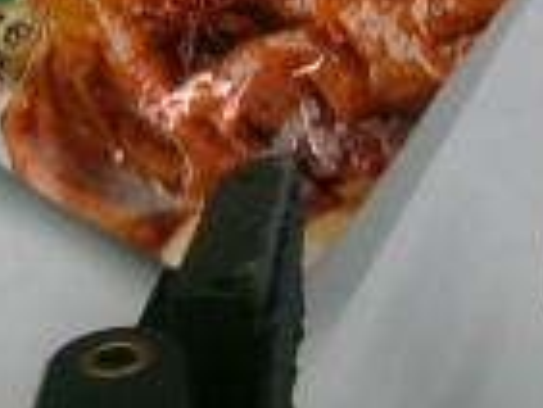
Between pixel (360, 36) and pixel (279, 205), the one lying at greater depth is pixel (360, 36).
Comparing pixel (221, 102) and pixel (55, 379), the smaller distance from the camera belongs to pixel (55, 379).
In the comparison between pixel (121, 1) and pixel (363, 329), the closer to the camera is pixel (363, 329).
